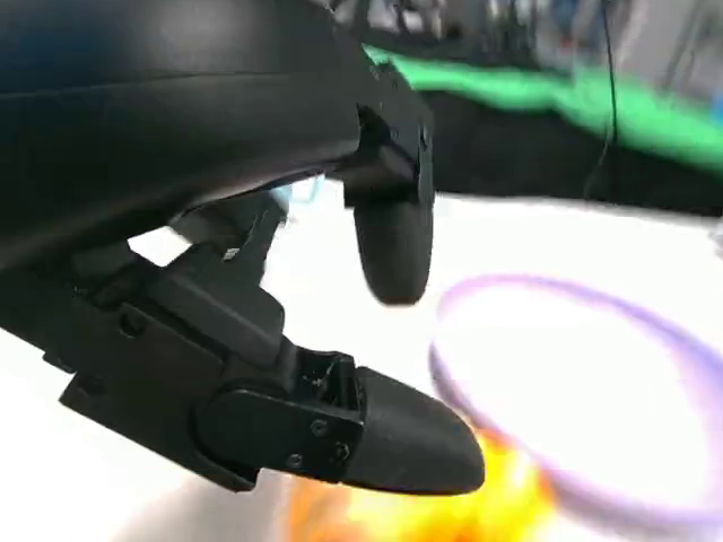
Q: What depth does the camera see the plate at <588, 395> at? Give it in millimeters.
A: 270 mm
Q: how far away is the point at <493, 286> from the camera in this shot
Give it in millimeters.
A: 334 mm
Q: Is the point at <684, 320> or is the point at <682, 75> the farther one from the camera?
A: the point at <682, 75>
